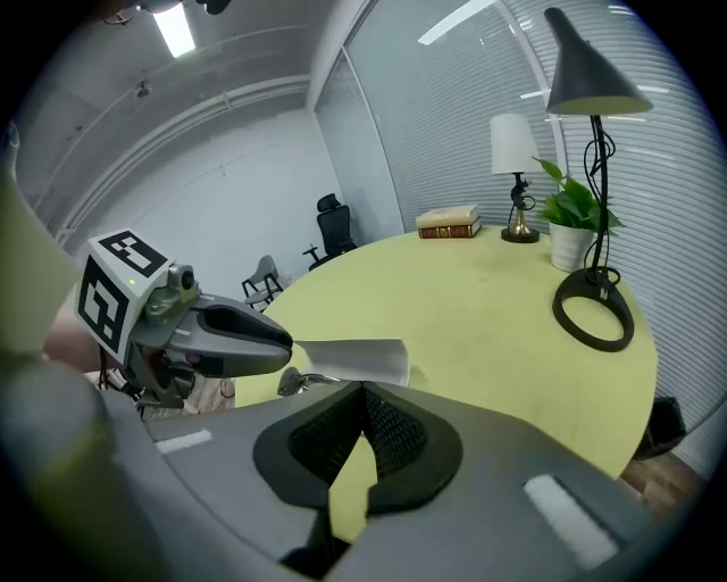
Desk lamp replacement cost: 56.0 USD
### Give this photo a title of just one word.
Workspace

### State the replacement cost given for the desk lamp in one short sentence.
The replacement cost given is 56.0 USD.

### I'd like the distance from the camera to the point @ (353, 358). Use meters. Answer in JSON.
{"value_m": 0.215}

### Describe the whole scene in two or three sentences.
A wide-angle view looks past a grey gripper towards a yellow-green table, with a second gripper carrying black-and-white square markers at the left. Two lamps, a stack of books and a potted plant stand along the far side of the table. Chairs, a pale wall and glass panels with blinds are in the background.

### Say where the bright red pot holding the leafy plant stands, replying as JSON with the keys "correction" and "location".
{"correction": "The pot is white, not bright red", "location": "on the table, between the two lamps"}

